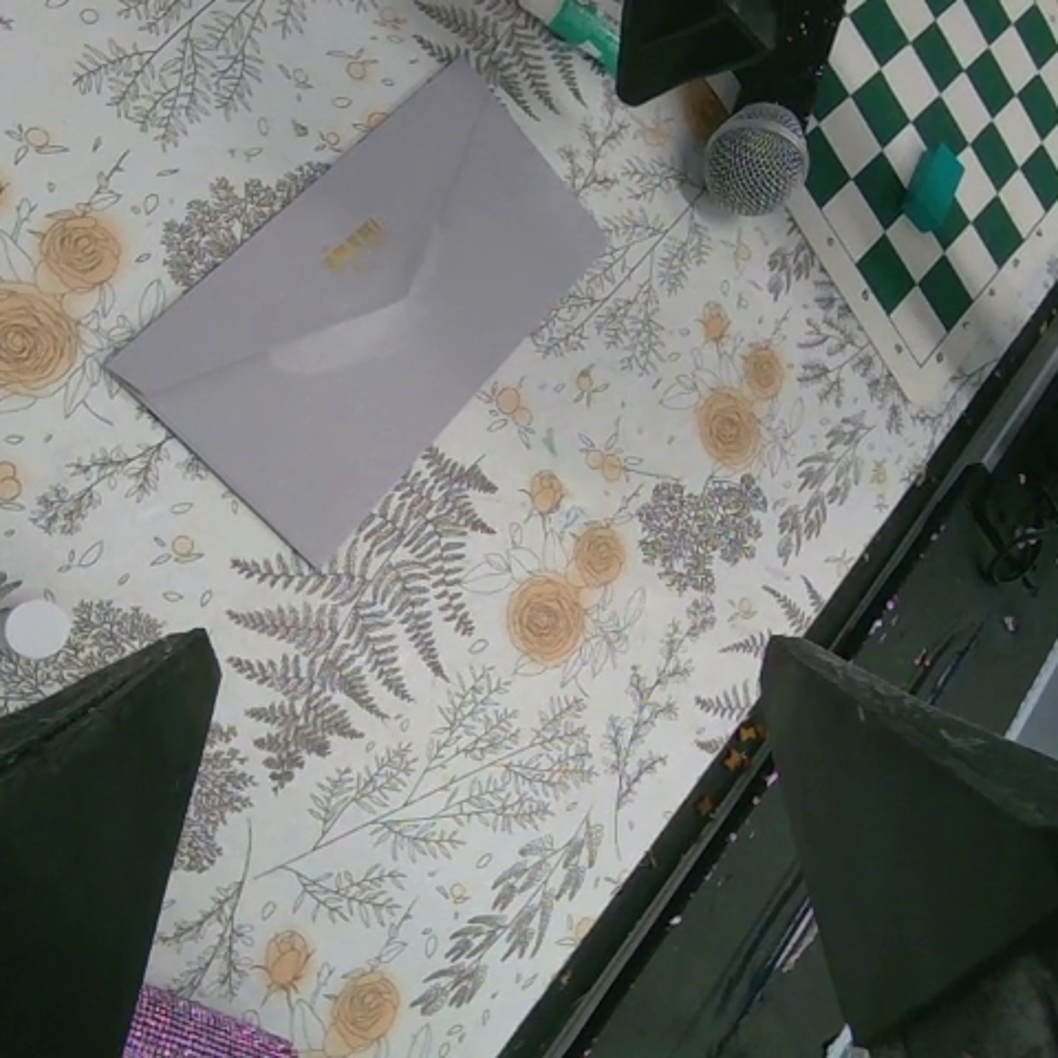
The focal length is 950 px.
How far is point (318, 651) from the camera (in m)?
0.38
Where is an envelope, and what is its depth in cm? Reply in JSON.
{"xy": [311, 364], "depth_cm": 38.3}
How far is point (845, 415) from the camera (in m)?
0.53
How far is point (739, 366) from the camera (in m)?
0.49
